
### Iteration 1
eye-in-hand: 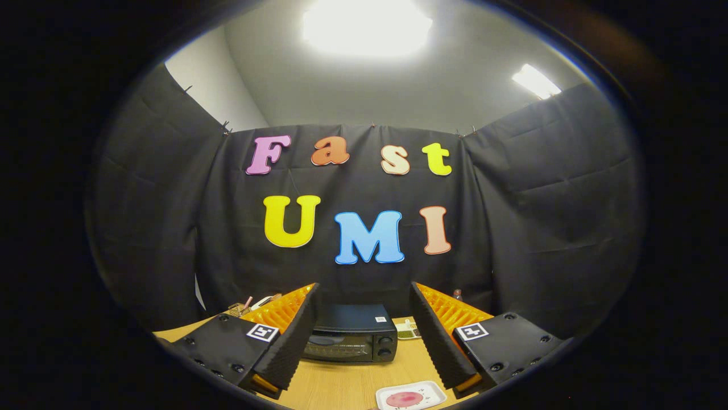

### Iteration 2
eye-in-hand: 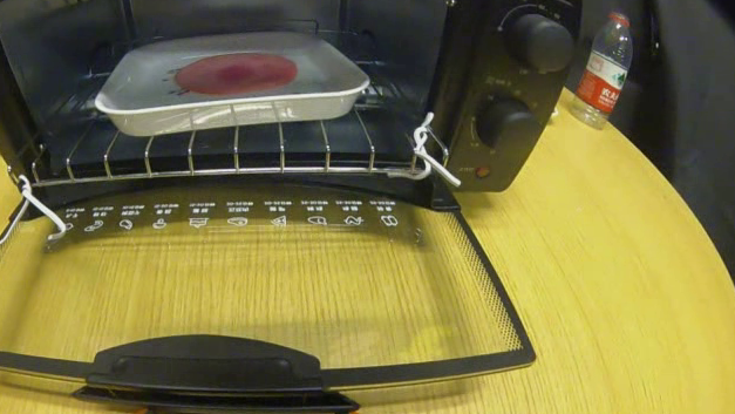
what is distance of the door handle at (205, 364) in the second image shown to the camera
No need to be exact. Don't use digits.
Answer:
eleven centimetres
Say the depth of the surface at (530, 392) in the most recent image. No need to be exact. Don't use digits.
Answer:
eighteen centimetres
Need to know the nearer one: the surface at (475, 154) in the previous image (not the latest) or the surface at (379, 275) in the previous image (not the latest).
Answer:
the surface at (379, 275) in the previous image (not the latest)
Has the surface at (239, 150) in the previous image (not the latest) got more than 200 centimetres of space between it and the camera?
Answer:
nope
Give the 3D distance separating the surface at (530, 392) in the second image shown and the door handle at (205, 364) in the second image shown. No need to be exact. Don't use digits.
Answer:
seventeen centimetres
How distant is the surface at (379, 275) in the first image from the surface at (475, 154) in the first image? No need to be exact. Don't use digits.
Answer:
one hundred thirteen centimetres
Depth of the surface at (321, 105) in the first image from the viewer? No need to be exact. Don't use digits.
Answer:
two hundred twenty-two centimetres
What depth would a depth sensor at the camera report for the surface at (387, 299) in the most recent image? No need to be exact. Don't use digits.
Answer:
twenty centimetres
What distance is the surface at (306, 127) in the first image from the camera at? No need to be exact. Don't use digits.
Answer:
one hundred fourteen centimetres
